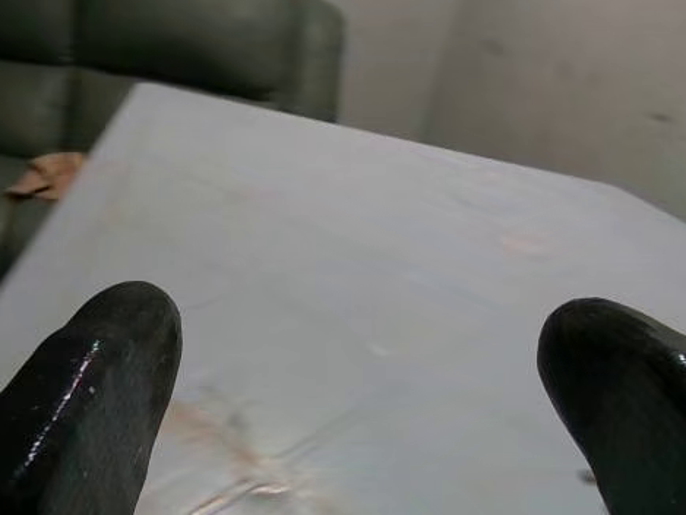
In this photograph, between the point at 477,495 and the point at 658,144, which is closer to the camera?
the point at 477,495

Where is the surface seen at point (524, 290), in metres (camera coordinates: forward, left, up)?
(0.444, -0.134, -0.024)

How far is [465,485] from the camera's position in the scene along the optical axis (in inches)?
9.43

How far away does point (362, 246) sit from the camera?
1.451 ft

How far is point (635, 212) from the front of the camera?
2.622ft

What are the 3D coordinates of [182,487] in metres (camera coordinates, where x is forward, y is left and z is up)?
(0.202, 0.056, -0.080)

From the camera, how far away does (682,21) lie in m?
0.943

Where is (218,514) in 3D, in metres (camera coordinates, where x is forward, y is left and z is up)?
(0.196, 0.042, -0.087)

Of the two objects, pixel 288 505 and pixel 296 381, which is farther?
pixel 296 381

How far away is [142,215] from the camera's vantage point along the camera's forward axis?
39.3cm

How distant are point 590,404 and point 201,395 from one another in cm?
18.8

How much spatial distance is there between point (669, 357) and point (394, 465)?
0.590 feet

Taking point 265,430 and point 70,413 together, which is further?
point 265,430

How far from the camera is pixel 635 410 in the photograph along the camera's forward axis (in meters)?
0.078

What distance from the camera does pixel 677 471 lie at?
0.070 metres

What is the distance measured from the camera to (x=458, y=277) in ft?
1.429

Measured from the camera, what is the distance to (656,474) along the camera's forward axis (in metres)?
0.074

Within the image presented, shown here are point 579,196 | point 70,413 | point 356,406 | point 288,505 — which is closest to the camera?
point 70,413

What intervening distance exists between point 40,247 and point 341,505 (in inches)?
8.79

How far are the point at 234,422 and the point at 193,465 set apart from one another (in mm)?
30

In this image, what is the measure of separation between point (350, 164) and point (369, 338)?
39.1 cm

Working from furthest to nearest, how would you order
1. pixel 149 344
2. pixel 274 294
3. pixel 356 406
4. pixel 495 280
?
1. pixel 495 280
2. pixel 274 294
3. pixel 356 406
4. pixel 149 344
